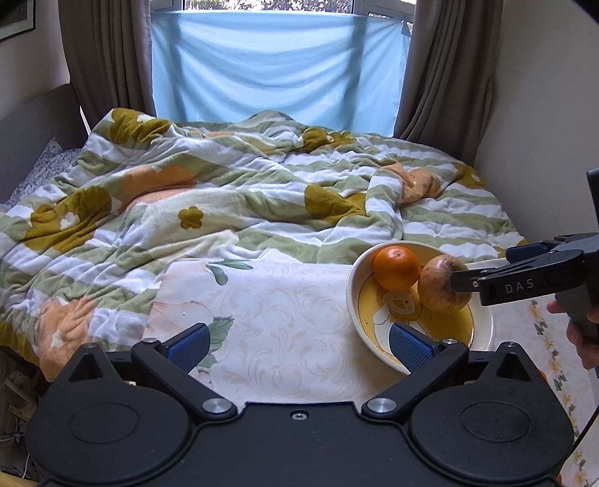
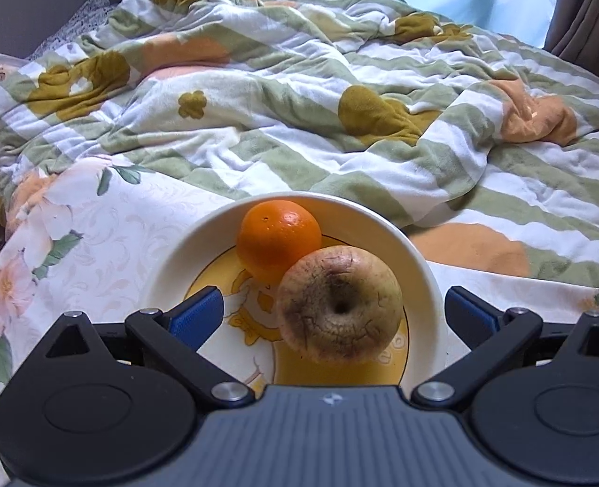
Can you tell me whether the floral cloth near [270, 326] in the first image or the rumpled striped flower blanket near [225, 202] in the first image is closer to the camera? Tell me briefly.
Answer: Should be the floral cloth.
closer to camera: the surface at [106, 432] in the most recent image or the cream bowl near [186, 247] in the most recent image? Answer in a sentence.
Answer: The nearer one is the surface at [106, 432] in the most recent image.
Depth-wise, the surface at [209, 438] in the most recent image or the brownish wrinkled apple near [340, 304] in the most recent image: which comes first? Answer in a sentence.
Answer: It looks like the surface at [209, 438] in the most recent image is nearer.
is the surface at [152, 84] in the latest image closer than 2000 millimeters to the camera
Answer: yes
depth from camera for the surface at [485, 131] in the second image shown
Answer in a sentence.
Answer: It's roughly 528 millimeters from the lens.
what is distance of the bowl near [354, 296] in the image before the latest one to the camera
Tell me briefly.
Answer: Estimated at 304 millimeters.
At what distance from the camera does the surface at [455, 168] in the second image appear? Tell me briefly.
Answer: Roughly 479 millimeters from the viewpoint.
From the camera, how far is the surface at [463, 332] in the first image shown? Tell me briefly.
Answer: 297 millimeters, roughly.
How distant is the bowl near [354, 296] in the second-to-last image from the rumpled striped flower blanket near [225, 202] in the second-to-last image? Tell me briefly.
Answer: Best guess: 490 millimeters.
